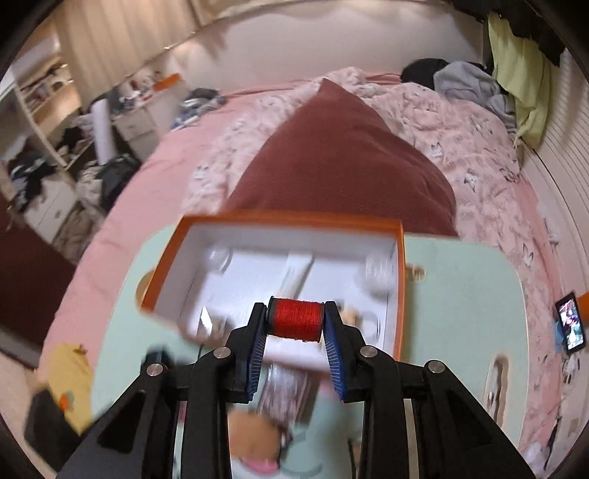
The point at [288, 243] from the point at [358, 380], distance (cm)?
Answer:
approx. 20.4cm
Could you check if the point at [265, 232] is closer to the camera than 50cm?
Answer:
yes
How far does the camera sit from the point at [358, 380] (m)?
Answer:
approx. 0.067m
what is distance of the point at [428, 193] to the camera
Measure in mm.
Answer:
approx. 259mm
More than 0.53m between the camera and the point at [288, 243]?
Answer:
no
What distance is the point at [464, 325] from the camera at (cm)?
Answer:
approx. 18.9cm
